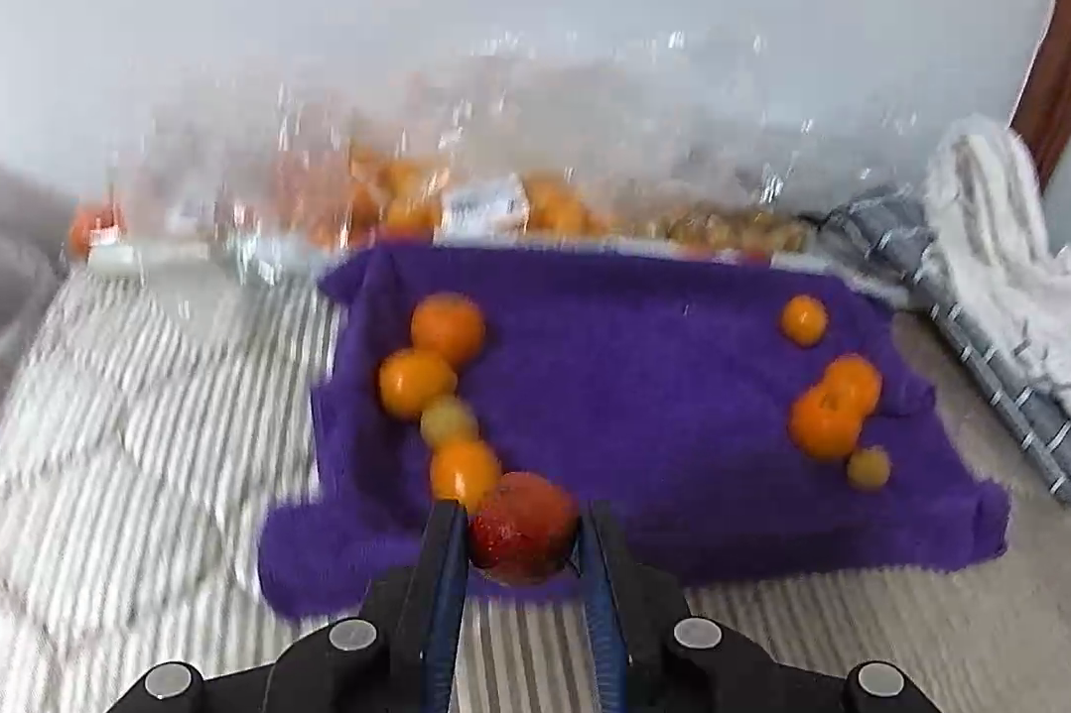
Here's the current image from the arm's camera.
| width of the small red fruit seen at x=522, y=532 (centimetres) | 2 |
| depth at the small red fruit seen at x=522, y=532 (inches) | 4 |
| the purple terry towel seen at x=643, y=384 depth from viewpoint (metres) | 0.34 |
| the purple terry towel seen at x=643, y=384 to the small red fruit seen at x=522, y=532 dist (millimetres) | 242 |
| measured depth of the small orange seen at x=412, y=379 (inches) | 11 |
